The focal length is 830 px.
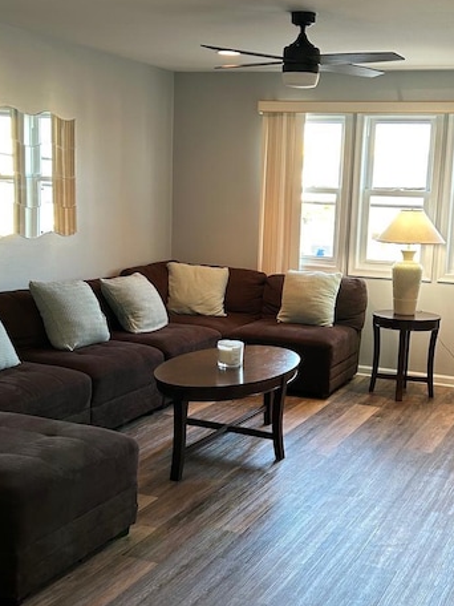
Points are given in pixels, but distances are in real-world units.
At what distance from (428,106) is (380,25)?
1826 millimetres

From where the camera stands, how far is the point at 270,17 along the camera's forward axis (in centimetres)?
443

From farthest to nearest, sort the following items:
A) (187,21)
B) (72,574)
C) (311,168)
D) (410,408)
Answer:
1. (311,168)
2. (410,408)
3. (187,21)
4. (72,574)

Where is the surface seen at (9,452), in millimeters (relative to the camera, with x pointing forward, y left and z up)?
(3185, 830, -574)

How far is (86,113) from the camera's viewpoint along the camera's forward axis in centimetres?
606

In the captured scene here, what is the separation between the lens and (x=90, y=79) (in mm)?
6049

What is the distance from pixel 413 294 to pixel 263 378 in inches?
86.0

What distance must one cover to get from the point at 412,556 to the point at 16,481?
1657 millimetres

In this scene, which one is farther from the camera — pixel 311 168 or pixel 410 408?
pixel 311 168

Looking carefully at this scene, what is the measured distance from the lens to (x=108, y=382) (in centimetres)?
485

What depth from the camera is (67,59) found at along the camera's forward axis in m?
5.77

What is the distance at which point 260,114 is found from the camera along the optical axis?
271 inches

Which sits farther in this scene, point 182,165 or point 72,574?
point 182,165

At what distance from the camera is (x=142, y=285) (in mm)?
6047

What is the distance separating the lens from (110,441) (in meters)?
3.42

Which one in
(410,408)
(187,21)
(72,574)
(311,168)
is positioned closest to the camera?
(72,574)

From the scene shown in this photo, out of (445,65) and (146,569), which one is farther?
(445,65)

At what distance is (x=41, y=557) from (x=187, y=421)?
161cm

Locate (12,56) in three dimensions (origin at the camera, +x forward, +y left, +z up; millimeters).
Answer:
(5268, 1330, 1529)

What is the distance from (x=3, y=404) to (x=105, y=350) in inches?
45.2

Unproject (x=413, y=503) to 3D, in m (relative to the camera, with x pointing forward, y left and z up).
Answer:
(4.01, -0.92, -0.99)

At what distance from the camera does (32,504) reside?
2.93 m

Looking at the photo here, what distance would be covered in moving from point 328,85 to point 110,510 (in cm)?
433
